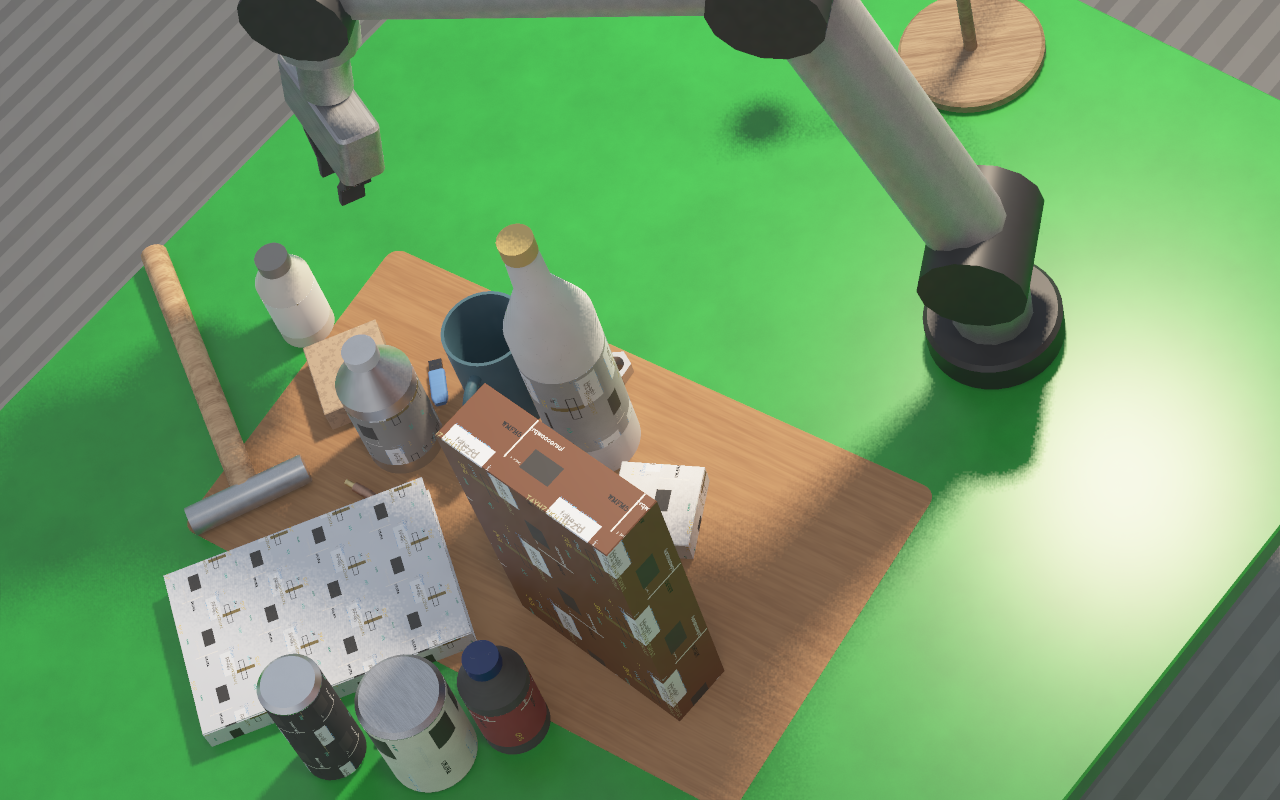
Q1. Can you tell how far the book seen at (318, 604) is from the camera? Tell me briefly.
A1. About 235cm.

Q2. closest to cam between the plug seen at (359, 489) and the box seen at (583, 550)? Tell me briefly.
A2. The box, I think.

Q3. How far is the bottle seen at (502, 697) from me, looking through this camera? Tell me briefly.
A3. Close to 219cm.

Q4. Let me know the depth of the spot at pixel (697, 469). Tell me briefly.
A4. The camera is 234cm from the spot at pixel (697, 469).

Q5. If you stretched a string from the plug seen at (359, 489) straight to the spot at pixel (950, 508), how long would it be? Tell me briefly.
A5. They're about 51cm apart.

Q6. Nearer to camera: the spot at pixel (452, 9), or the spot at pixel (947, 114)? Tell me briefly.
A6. the spot at pixel (452, 9)

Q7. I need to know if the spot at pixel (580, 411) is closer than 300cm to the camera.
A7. Yes

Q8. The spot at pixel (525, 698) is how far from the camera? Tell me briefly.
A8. Somewhere near 221cm.

